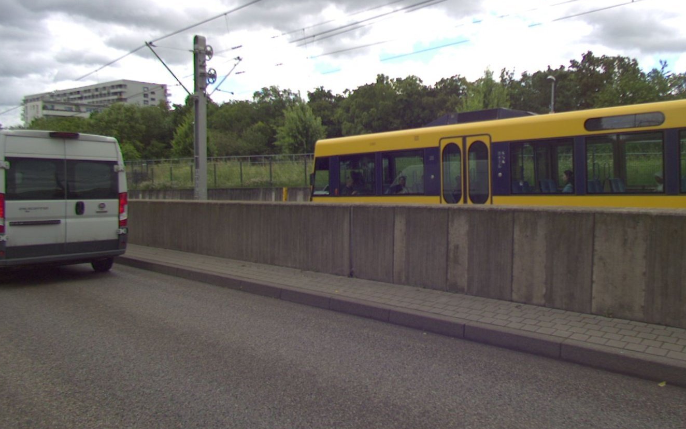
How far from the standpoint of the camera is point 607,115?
31.6 ft

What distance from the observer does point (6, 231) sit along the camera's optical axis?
25.2 feet

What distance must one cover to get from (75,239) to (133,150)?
152cm

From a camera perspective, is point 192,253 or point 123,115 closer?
point 192,253

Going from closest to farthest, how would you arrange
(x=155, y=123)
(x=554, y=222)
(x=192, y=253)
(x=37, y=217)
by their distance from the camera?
1. (x=554, y=222)
2. (x=37, y=217)
3. (x=192, y=253)
4. (x=155, y=123)

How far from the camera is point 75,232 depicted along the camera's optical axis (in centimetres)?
787

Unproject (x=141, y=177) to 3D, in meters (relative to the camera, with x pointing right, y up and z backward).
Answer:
(-3.21, 0.59, -8.63)

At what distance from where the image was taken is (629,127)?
9.31 m

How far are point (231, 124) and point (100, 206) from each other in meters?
65.4

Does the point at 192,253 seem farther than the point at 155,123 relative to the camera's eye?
No

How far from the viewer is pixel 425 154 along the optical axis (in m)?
15.8

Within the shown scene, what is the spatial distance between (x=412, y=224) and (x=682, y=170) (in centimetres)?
565

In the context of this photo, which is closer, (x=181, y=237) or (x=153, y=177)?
(x=153, y=177)

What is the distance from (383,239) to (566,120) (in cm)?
552

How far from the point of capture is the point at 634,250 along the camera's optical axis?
476cm

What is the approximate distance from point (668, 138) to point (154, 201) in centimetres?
1071

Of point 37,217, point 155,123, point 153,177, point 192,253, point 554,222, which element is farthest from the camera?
point 155,123

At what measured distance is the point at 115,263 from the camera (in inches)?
324

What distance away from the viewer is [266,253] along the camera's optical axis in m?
9.10

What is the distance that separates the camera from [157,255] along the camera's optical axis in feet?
28.4

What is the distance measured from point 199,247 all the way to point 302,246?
10.5 feet

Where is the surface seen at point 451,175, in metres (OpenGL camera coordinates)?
(3.22, 1.13, -15.11)

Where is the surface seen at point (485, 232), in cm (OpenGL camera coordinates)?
(166, -21, -591)
